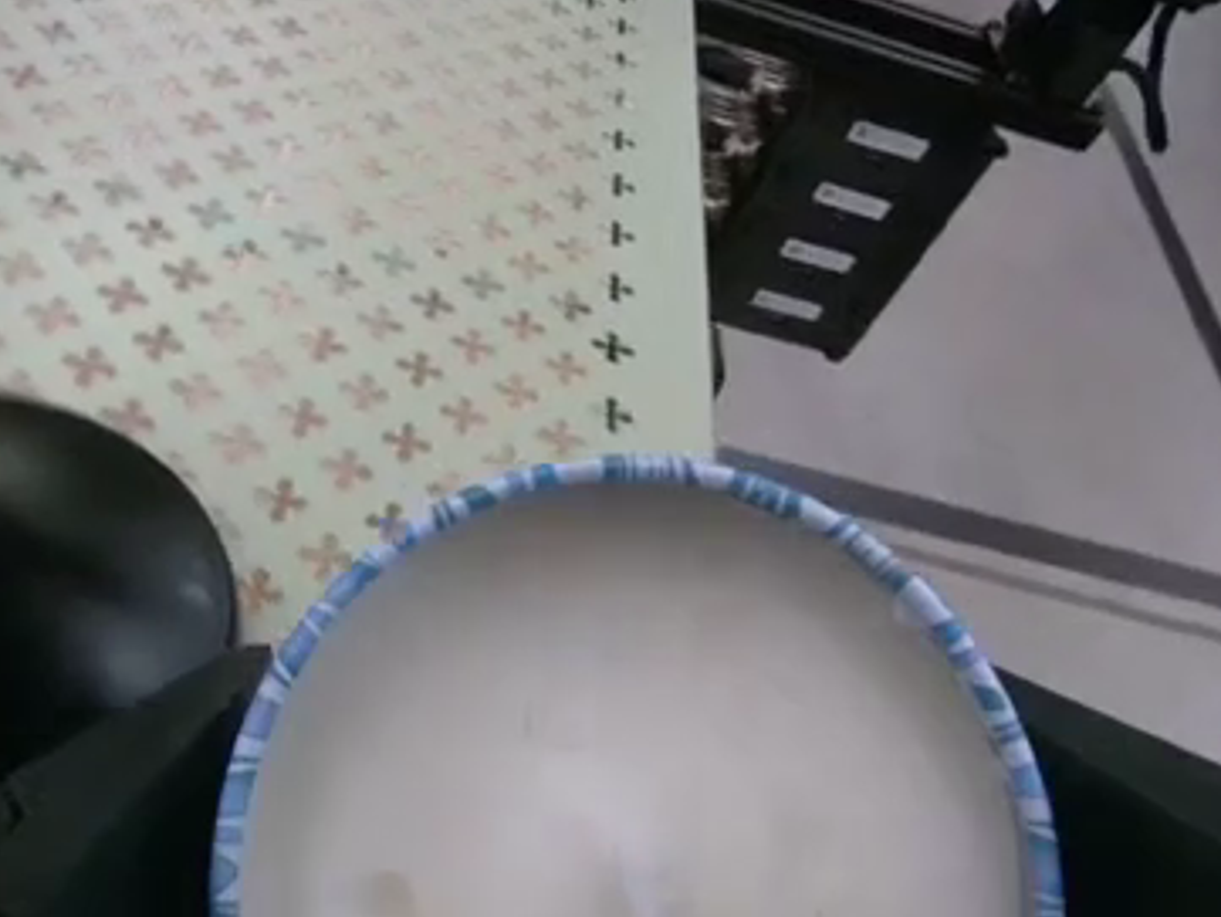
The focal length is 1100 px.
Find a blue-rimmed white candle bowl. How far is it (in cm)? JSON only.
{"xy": [630, 807], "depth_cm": 9.1}
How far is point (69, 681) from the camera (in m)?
0.124
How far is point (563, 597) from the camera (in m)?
0.090
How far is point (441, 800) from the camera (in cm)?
9.1
